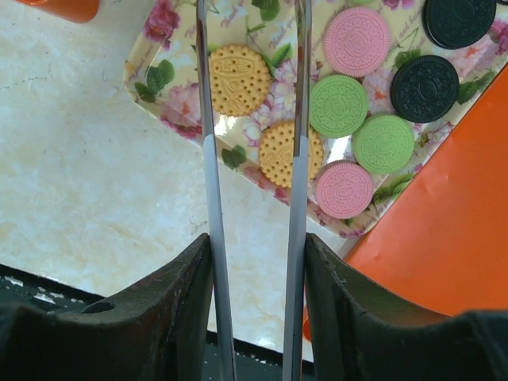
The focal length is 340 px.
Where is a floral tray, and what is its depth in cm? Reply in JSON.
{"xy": [160, 67], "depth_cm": 24.4}
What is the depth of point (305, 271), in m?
0.124
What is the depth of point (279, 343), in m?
0.310
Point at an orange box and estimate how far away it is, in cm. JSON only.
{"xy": [487, 238], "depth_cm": 28.2}
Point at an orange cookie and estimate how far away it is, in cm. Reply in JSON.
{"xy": [240, 71], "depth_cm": 23.4}
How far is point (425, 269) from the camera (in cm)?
29.0
